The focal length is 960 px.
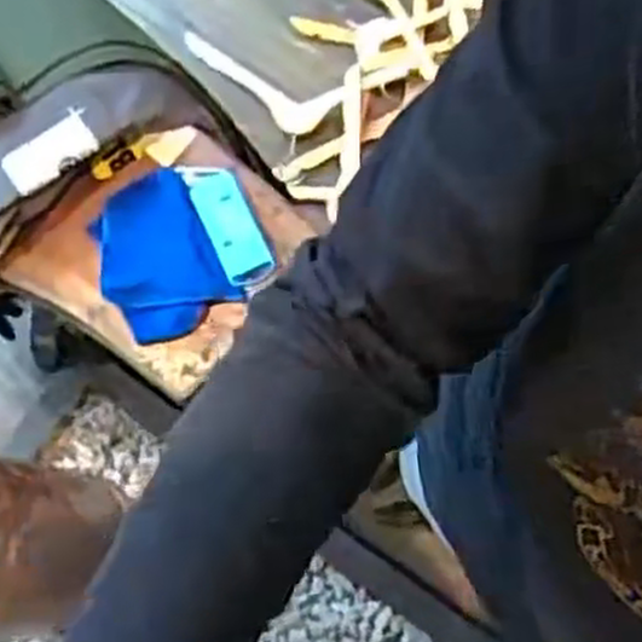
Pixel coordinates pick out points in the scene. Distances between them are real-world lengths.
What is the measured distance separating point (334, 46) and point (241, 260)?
0.638 meters

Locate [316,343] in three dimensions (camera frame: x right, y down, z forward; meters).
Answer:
(-0.002, 0.009, 0.355)

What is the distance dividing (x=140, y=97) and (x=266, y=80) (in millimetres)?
478

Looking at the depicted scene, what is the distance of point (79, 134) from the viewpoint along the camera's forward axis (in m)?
1.020

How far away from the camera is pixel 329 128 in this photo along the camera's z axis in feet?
4.918

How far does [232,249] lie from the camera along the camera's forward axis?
1.016 m

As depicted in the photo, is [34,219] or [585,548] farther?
[34,219]

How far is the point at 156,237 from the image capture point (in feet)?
3.367

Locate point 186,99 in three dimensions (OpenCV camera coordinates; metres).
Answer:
(-0.148, -0.243, 1.076)

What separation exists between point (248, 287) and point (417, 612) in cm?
58.8

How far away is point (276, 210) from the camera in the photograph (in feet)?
3.385

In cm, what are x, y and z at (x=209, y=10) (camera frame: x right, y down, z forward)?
(-17.6, -48.9, 154.9)

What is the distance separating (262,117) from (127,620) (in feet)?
4.055

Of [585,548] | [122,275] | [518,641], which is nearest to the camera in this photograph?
[585,548]

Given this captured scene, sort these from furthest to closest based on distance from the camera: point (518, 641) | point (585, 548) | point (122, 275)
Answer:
point (518, 641)
point (122, 275)
point (585, 548)

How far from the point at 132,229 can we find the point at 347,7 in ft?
2.262

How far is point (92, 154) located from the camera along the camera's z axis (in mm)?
1017

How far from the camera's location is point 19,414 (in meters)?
1.434

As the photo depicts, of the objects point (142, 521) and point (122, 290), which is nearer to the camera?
point (142, 521)

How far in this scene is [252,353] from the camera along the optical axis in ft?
1.194

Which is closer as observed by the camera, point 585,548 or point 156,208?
point 585,548

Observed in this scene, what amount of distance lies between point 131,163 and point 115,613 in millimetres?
786

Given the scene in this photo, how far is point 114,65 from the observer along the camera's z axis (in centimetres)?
104.7
